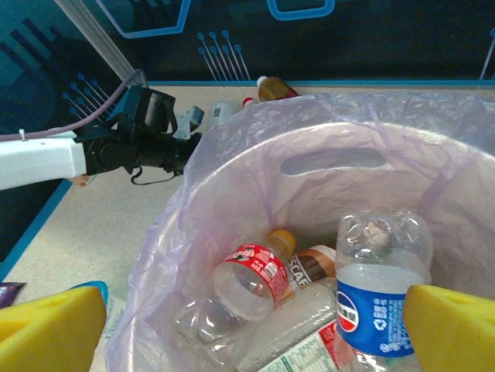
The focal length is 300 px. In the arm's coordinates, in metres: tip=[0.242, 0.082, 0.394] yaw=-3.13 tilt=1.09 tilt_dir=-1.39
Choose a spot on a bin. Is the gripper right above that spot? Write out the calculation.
Bin: at (295, 163)
Going straight down, the gripper lands at: (327, 359)
Error right in the picture ≈ 0.002 m
Error up in the picture ≈ 0.145 m
Picture right, in the arm's axes = (cos(yaw), sin(yaw)) = (cos(-3.13), sin(-3.13)) = (-1.000, -0.012)
Picture up, in the arm's axes = (-sin(yaw), cos(yaw)) = (0.012, -1.000)
Move = error right × picture right + error up × picture up = 0.002 × (-1.000, -0.012) + 0.145 × (0.012, -1.000) = (0.000, -0.145) m
Goal = tip + move = (0.242, 0.082) + (0.000, -0.145) = (0.242, -0.063) m
Length of the move = √(0.000² + (-0.145)²) = 0.145 m
Lined up (within 0.02 m)? 0.145 ≥ 0.02, so no
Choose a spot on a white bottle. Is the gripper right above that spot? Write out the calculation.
White bottle: at (248, 284)
Going straight down, the gripper lands at: (327, 359)
Error right in the picture ≈ -0.051 m
Error up in the picture ≈ 0.053 m
Picture right, in the arm's axes = (cos(yaw), sin(yaw)) = (cos(-3.13), sin(-3.13)) = (-1.000, -0.012)
Picture up, in the arm's axes = (-sin(yaw), cos(yaw)) = (0.012, -1.000)
Move = error right × picture right + error up × picture up = -0.051 × (-1.000, -0.012) + 0.053 × (0.012, -1.000) = (0.052, -0.052) m
Goal = tip + move = (0.242, 0.082) + (0.052, -0.052) = (0.294, 0.030) m
Length of the move = √(0.052² + (-0.052)²) = 0.074 m
Lined up (within 0.02 m)? 0.074 ≥ 0.02, so no
